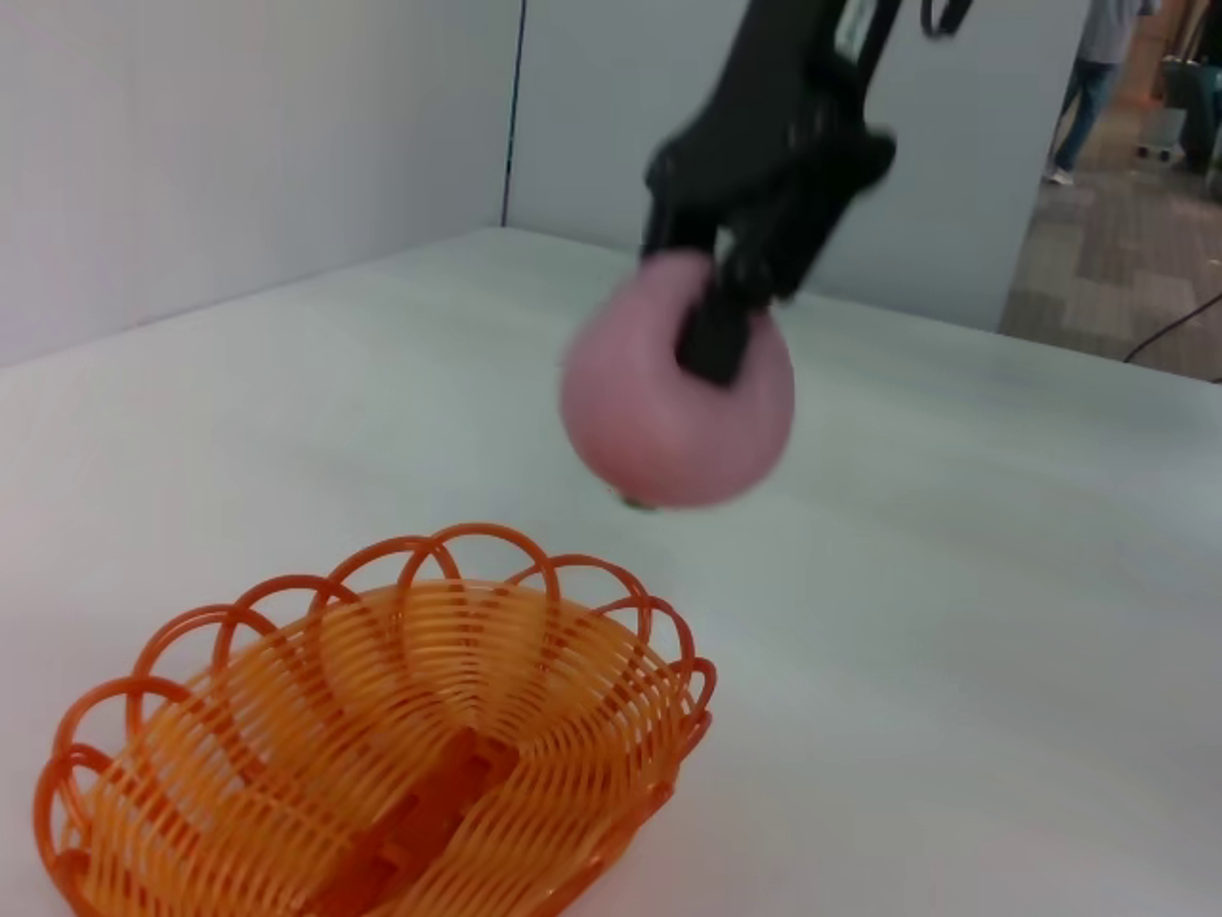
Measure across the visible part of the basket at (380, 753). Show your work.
Actual span ≈ 13.3 cm
Edge pixels: (63, 720), (709, 720)
Span in the image = 709 - 63 = 646 px
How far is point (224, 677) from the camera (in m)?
0.262
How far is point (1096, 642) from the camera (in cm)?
40.2
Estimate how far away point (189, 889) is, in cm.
23.2
